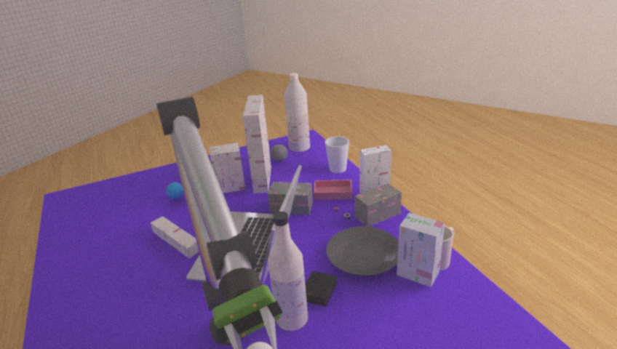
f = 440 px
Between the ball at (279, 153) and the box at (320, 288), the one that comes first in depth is the box.
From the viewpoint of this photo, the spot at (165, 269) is 1.24m away.
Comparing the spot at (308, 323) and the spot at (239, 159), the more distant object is the spot at (239, 159).
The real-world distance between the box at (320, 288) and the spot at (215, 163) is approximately 0.62m.
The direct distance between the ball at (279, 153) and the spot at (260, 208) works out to 0.31m.
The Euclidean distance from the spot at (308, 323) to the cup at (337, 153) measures 0.70m.
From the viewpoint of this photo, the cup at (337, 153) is 1.60m away.
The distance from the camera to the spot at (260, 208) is 1.48m.
